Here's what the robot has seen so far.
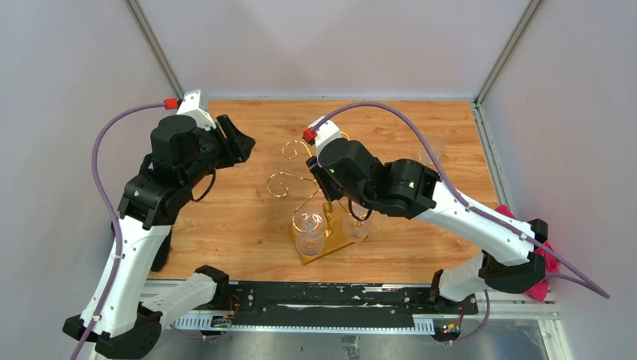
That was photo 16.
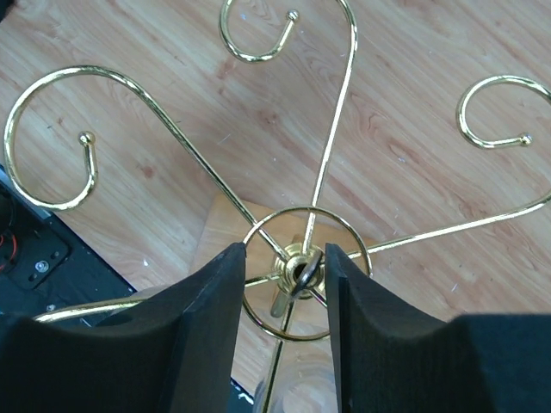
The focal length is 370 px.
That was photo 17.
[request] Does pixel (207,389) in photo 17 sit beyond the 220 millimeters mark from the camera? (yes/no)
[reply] No.
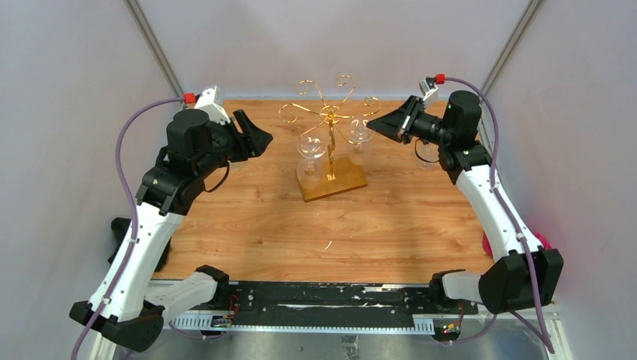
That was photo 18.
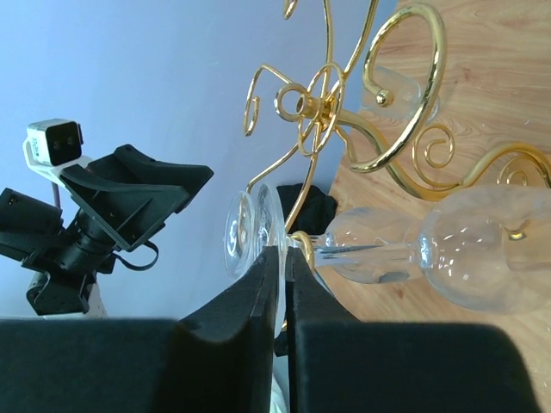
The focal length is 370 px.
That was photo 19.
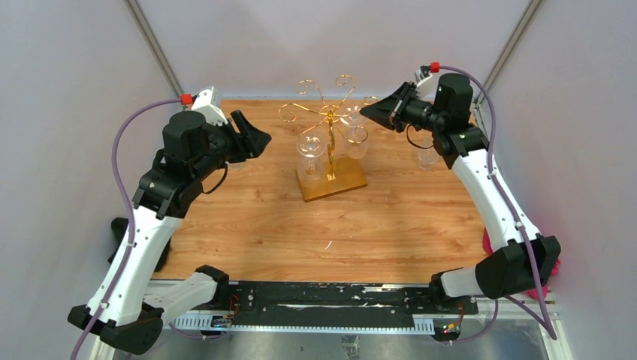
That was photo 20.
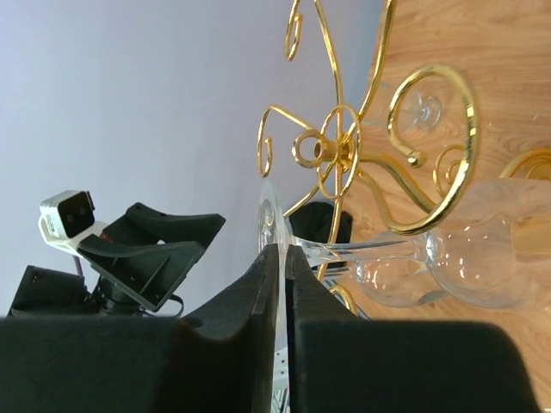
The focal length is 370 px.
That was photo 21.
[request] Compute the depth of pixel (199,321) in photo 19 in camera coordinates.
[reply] About 75 millimeters.
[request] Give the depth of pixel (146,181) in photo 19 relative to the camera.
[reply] About 412 millimeters.
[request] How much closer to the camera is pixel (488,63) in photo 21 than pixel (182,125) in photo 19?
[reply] 304 millimeters.
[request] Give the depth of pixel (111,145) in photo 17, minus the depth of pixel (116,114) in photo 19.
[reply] -274 millimeters.
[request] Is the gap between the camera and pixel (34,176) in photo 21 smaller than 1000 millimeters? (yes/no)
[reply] Yes.
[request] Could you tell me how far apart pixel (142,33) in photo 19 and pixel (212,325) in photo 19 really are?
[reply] About 774 millimeters.
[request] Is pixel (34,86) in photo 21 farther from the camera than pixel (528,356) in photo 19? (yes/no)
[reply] Yes.
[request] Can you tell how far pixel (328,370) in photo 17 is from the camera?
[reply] About 450 millimeters.
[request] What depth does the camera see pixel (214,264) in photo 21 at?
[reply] About 888 millimeters.
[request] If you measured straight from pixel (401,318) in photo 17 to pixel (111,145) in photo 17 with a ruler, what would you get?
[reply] About 483 millimeters.
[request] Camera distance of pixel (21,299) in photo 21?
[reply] About 398 millimeters.
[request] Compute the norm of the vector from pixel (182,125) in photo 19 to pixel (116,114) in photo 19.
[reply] About 127 millimeters.
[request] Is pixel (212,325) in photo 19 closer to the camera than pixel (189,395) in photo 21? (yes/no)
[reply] No.
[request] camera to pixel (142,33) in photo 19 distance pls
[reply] About 718 millimeters.
